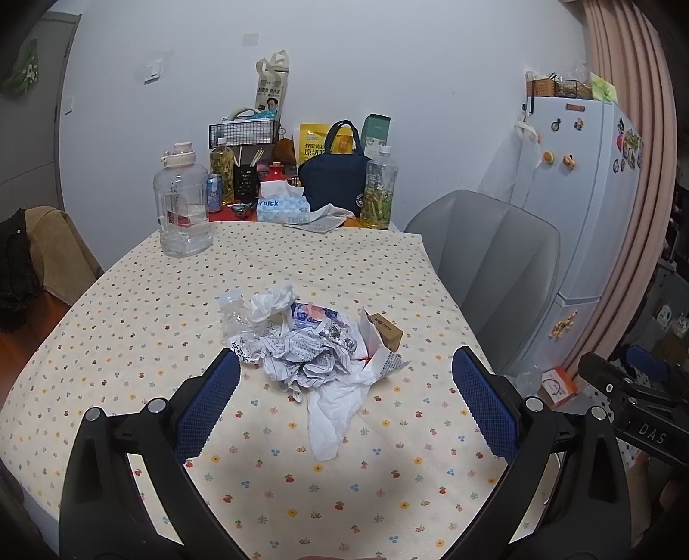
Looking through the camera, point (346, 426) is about twenty-two centimetres away.
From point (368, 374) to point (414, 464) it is ten centimetres.
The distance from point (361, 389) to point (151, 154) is one hundred twenty-eight centimetres.
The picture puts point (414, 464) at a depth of nineteen centimetres.
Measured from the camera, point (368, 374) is twenty-three centimetres away.
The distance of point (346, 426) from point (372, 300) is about twenty-two centimetres.
